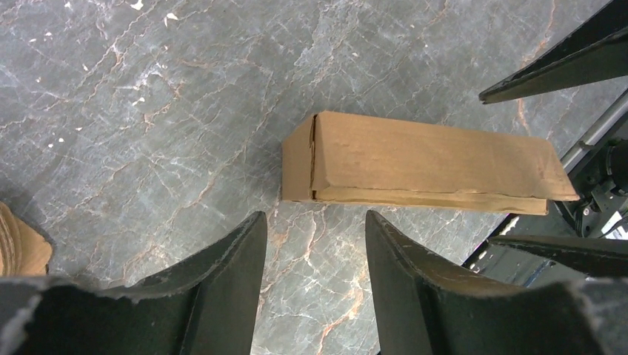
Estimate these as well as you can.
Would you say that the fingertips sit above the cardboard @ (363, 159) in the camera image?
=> no
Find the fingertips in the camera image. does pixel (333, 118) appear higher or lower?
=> higher
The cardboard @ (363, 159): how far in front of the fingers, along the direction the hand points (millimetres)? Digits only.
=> 37
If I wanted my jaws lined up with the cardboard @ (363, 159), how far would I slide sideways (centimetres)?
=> 2.6 to the right
